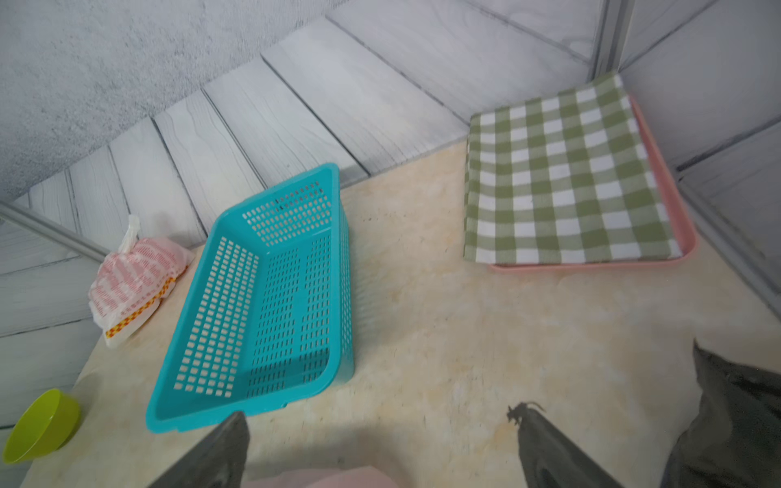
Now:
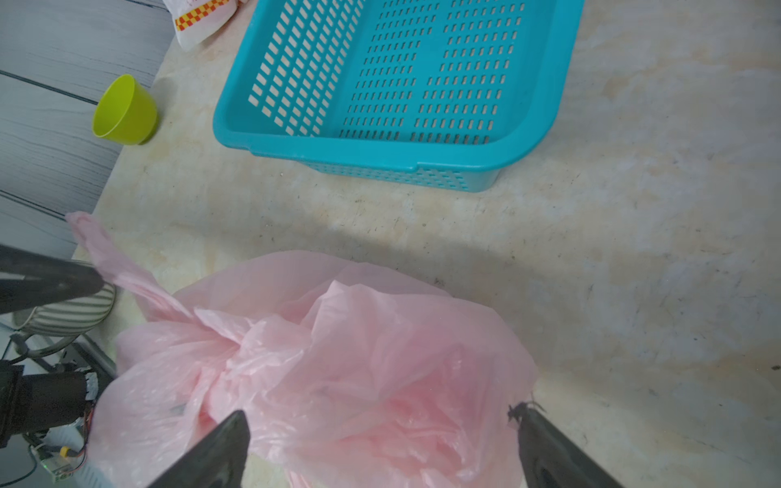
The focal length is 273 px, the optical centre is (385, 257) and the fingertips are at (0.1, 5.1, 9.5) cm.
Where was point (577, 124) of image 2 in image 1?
[387, 320]
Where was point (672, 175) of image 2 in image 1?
[435, 334]
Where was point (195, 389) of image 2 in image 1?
out of view
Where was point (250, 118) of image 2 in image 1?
[176, 401]
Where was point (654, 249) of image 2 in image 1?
[443, 378]
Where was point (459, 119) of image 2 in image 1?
[325, 338]
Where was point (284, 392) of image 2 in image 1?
out of view
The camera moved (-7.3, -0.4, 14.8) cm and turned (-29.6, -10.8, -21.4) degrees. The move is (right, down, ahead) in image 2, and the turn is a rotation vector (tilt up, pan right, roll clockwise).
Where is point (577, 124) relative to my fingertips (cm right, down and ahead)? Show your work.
In image 1: (387, 320)
Lens distortion: small
Without the rotation = (387, 320) rotated by (29.6, 10.8, 21.4) degrees = (443, 185)
Disparity in x = 443 - 577 = -134 px
Pixels from centre = 443 - 385 = 58 px
Depth = (focal length * move right - pixels from centre * move ahead) / disparity = (273 * (-7.3) - 58 * 14.8) / (-134) = (-1992.9 - 858.4) / (-134) = -2851.3 / (-134) = 21.3 cm
Right of the camera ≈ 15.0 cm
Down from the camera ≈ -9.7 cm
From the fingertips = (right, down, depth) - fingertips = (15.0, -9.7, 21.3) - (0.1, 5.1, 9.5) = (14.9, -14.8, 11.8) cm
Between the fingers? no
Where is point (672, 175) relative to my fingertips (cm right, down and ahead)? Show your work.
In image 1: (435, 334)
Lens distortion: small
Without the rotation = (435, 334) rotated by (29.6, 10.8, 21.4) degrees = (482, 216)
Disparity in x = 482 - 672 = -190 px
Pixels from centre = 482 - 385 = 97 px
Depth = (focal length * move right - pixels from centre * move ahead) / disparity = (273 * (-7.3) - 97 * 14.8) / (-190) = (-1992.9 - 1435.6) / (-190) = -3428.5 / (-190) = 18.0 cm
Right of the camera ≈ 18.9 cm
Down from the camera ≈ -5.1 cm
From the fingertips = (right, down, depth) - fingertips = (18.9, -5.1, 18.0) - (0.1, 5.1, 9.5) = (18.8, -10.2, 8.5) cm
Between the fingers? no
